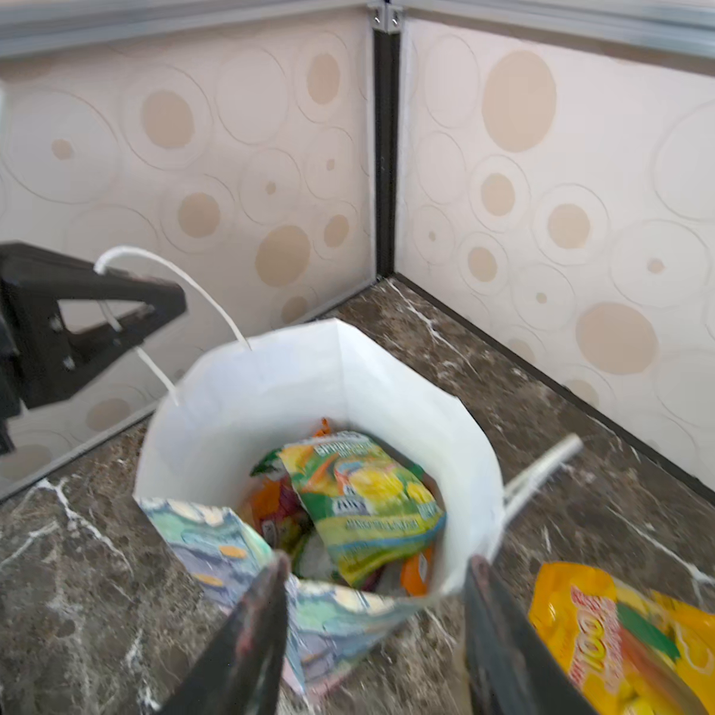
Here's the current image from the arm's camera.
Q: If you pan a magnifier upward starting at the photo's bottom edge, which of the orange packet at (268, 513) or the yellow packet at (633, 644) does it pass over first?
A: the yellow packet
Q: Which side of centre would the yellow packet at (633, 644) appear on in a copy of this photo wrongly mirrored left-to-right twice, right or left?
A: right
Q: If the gripper moved right, as seen from its wrist camera, would that carry it toward the yellow packet at (633, 644)?
A: yes
